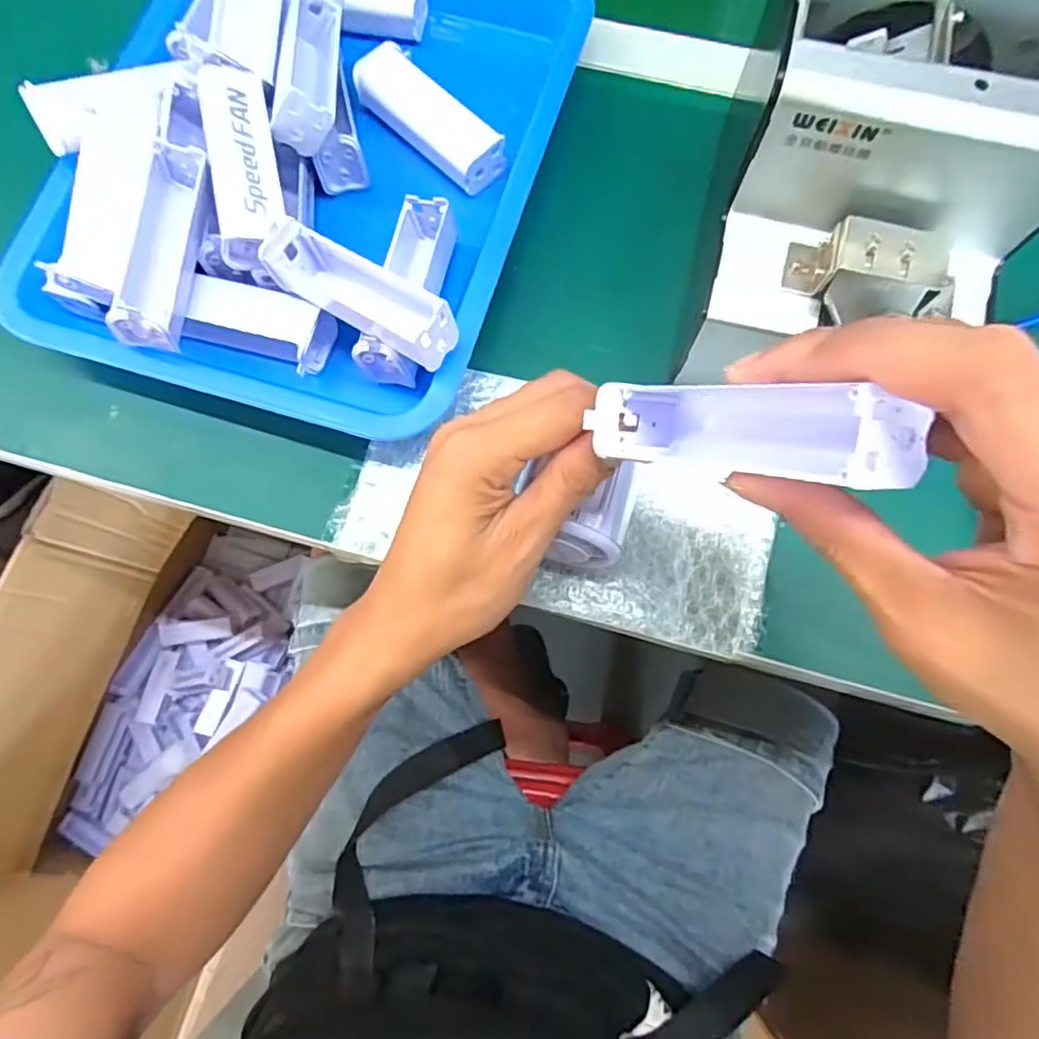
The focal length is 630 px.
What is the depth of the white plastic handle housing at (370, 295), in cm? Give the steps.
Opposite edges: (265, 238), (456, 345)
Physical size ~ 10.9 cm
Apparent size = sqrt((456 - 265)**2 + (345 - 238)**2) = 219 px
Depth = focal length * physical size / apparent size = 630 * 10.9 / 219 = 31.4 cm
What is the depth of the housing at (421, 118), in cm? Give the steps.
Opposite edges: (360, 58), (498, 176)
Physical size ~ 11.1 cm
Apparent size = sqrt((498 - 360)**2 + (176 - 58)**2) = 182 px
Depth = focal length * physical size / apparent size = 630 * 11.1 / 182 = 38.4 cm
